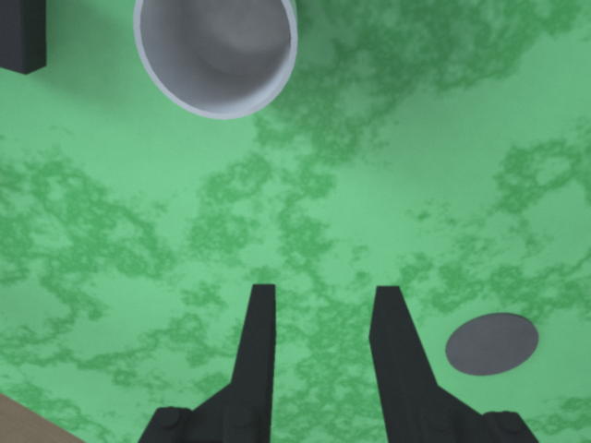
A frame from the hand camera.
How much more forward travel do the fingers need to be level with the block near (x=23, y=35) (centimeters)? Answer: ~16.9cm
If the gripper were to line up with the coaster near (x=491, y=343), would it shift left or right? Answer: right
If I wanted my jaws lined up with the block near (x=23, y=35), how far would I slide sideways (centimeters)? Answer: left: 17.1cm
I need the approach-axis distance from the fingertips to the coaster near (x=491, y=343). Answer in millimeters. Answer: ~195mm
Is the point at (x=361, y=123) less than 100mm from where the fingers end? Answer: no
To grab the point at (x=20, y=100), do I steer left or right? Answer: left
